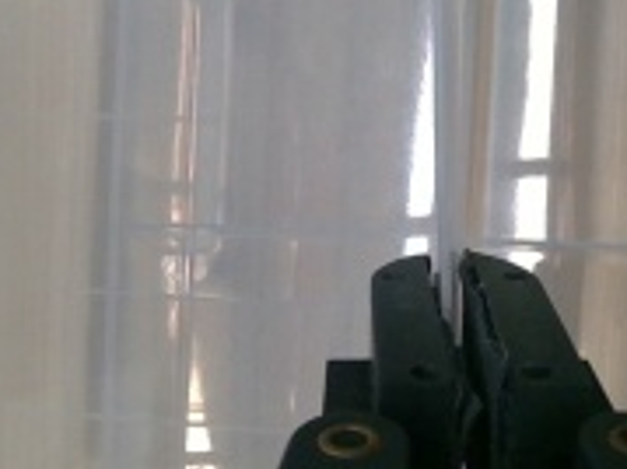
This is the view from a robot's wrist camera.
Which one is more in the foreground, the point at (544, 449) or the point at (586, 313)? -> point at (544, 449)
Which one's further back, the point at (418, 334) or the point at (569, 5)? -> point at (569, 5)
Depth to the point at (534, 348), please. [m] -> 0.085
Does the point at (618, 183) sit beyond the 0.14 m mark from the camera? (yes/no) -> Yes
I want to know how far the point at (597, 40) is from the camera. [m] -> 0.254
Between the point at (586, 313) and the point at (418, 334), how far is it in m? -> 0.181
